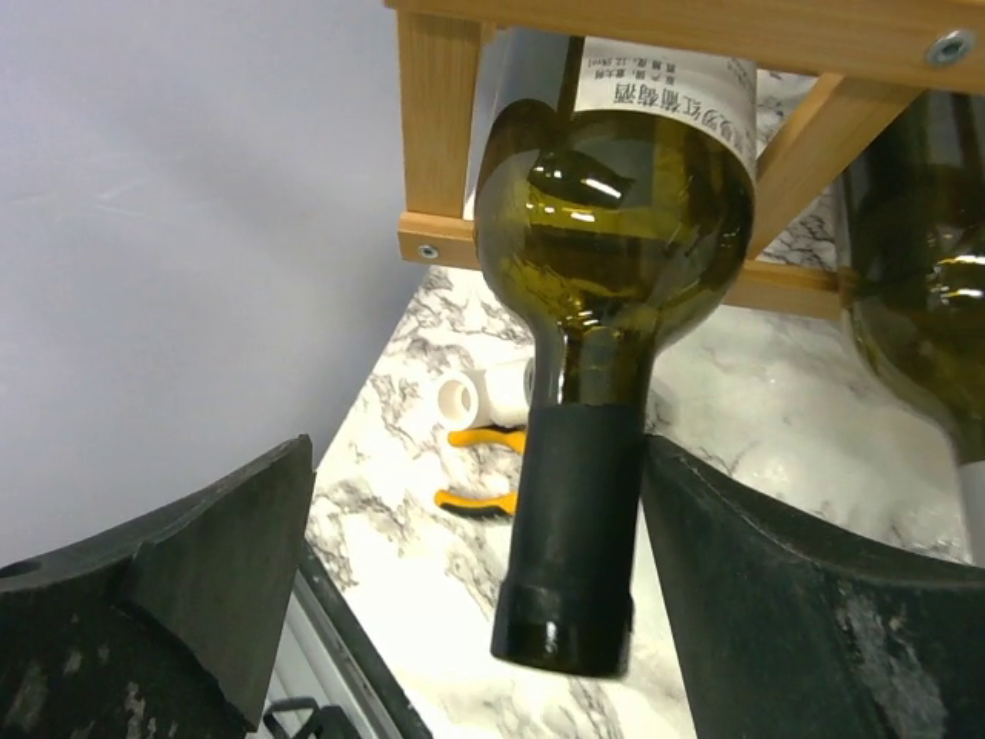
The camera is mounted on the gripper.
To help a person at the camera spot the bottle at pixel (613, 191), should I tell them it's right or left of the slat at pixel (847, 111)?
left
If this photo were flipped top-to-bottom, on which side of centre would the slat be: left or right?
right
